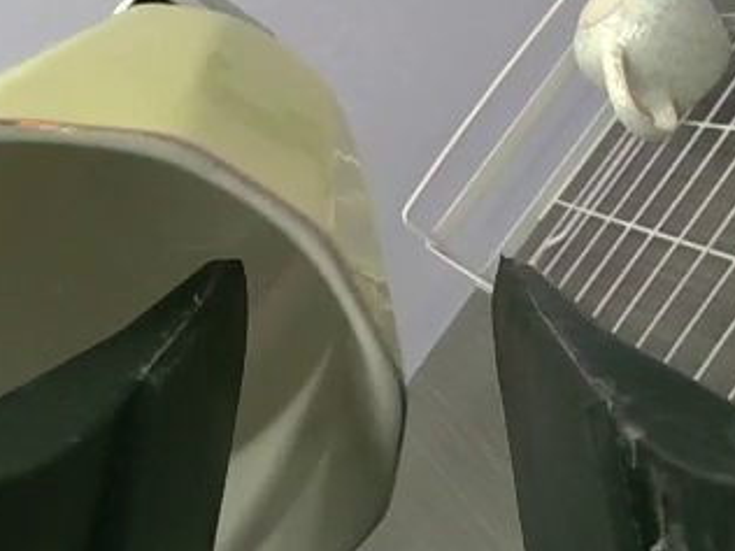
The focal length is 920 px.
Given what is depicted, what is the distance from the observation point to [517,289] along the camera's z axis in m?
0.130

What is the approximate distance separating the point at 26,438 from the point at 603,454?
0.049 m

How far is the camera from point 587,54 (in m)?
0.610

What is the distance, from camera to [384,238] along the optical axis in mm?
840

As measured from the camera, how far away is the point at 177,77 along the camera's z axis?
12.8 cm

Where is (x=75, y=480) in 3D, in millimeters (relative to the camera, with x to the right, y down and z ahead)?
(-22, 16, 73)

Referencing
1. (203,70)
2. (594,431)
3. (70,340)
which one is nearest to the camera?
(594,431)

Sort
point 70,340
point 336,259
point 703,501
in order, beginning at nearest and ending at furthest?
point 703,501 < point 336,259 < point 70,340

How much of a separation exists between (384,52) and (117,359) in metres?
0.731

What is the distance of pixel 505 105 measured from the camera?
2.778 ft

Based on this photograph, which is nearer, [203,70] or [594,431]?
[594,431]

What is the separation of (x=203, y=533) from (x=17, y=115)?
0.057 meters

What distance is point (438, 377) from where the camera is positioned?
78.0 centimetres

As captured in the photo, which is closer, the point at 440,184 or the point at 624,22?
the point at 624,22

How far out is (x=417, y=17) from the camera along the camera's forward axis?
0.801 m

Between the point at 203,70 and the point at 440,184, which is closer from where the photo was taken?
the point at 203,70

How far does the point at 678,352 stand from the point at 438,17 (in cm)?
39.3

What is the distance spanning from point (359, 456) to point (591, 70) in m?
0.525

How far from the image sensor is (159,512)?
98 mm

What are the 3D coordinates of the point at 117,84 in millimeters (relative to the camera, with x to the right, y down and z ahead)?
(-34, -26, 121)

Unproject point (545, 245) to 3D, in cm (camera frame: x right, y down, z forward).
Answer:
(14.3, -2.5, 73.3)

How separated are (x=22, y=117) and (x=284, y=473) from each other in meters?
0.073

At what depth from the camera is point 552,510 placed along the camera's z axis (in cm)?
10.5
